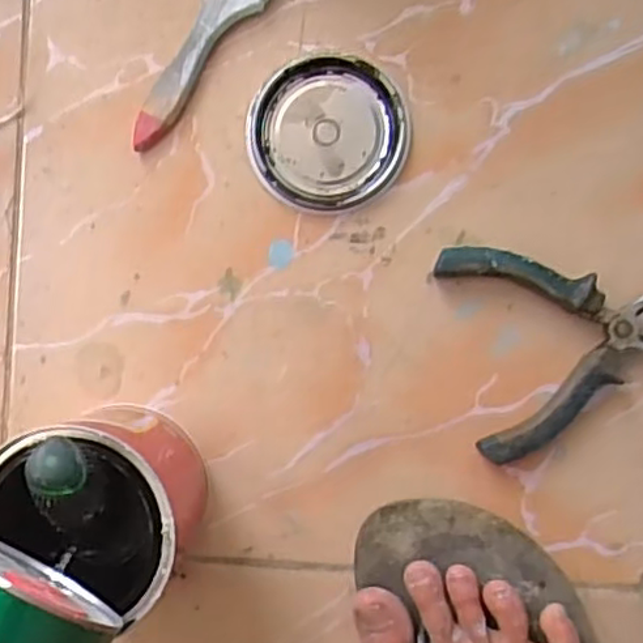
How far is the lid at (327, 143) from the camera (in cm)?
49.1
